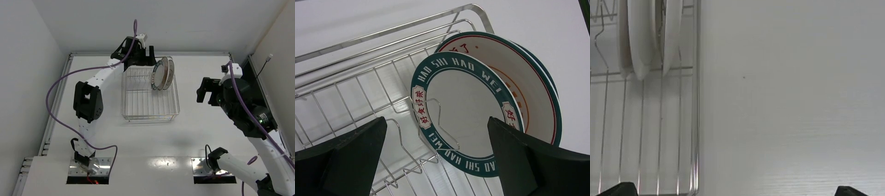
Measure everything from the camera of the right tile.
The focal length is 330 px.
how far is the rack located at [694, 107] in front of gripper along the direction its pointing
29.5 centimetres
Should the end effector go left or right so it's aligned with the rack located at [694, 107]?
Left
